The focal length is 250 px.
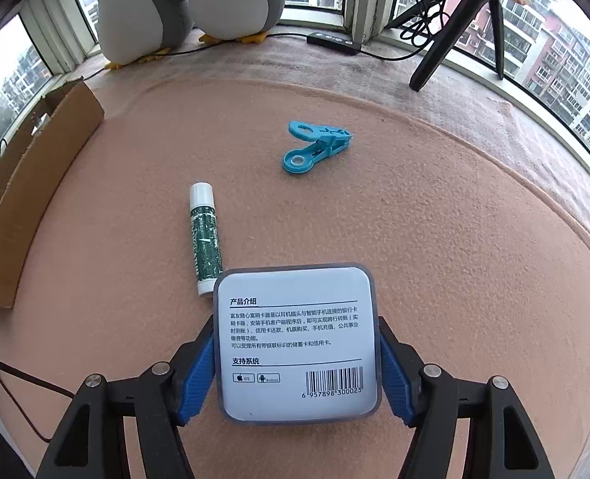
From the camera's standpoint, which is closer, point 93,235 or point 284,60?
point 93,235

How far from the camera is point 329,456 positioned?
0.330ft

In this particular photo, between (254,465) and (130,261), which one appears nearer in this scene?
(254,465)

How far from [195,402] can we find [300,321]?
5.1 centimetres

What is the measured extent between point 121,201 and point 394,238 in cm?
20.4

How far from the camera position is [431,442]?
0.131 feet

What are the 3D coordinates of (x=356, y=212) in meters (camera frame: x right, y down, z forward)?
(0.039, -0.017, 0.156)

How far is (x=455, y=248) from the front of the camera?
0.145 meters

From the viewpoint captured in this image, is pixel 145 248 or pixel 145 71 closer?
pixel 145 248

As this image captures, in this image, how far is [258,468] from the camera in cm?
9.8

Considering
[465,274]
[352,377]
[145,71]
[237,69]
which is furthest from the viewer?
[145,71]

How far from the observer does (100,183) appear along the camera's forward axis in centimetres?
17.4

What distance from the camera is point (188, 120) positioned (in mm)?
194

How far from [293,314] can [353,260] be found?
0.062m

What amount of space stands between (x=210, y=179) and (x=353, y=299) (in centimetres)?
12.8

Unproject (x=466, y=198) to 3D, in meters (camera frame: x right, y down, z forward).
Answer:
(0.133, -0.034, 0.160)

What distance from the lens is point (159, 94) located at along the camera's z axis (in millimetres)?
217

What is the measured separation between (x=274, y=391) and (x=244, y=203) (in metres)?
0.114

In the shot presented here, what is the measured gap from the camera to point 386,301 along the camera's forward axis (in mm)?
134

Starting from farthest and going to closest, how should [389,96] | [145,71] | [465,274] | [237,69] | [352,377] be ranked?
[145,71] > [237,69] > [389,96] > [465,274] > [352,377]

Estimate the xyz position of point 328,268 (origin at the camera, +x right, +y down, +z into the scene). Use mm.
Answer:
(14, 12, 102)

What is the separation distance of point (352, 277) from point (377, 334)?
0.026 meters

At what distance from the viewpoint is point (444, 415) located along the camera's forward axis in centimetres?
4.8
